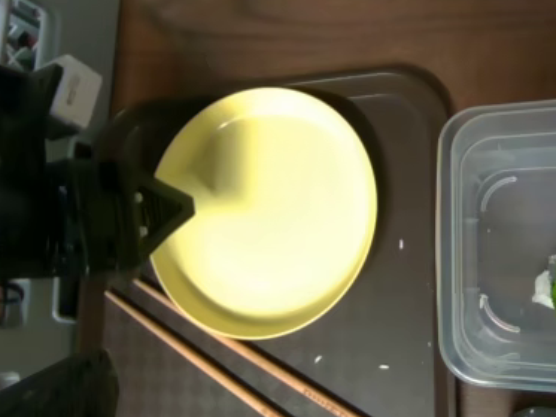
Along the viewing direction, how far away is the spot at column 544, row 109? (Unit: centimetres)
21.2 centimetres
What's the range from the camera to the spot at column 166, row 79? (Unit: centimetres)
44.3 centimetres
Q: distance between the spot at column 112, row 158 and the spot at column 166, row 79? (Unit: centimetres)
8.4 centimetres
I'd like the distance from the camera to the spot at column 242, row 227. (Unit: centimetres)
38.4 centimetres
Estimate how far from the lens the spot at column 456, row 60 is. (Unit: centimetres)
33.6 centimetres
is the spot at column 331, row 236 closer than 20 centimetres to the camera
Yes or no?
no
